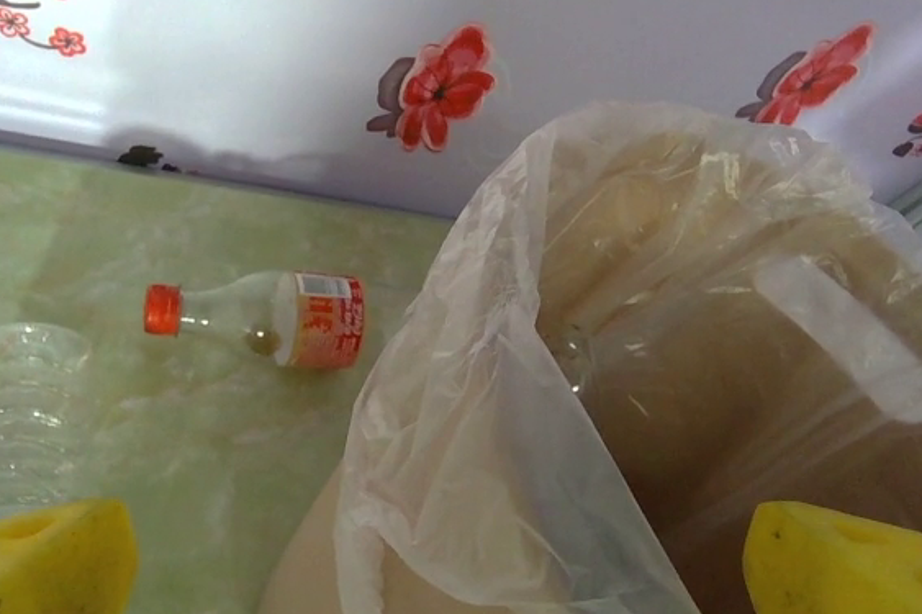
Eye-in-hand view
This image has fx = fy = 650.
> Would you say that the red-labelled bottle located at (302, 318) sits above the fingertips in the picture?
Yes.
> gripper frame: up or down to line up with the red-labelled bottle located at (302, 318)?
It's down.
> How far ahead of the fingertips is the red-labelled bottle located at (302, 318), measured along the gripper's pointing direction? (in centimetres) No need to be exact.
About 26 cm.
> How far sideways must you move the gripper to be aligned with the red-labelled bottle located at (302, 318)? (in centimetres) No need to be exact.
8 cm left, roughly.
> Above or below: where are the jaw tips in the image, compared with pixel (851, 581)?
In the image, the jaw tips are above pixel (851, 581).
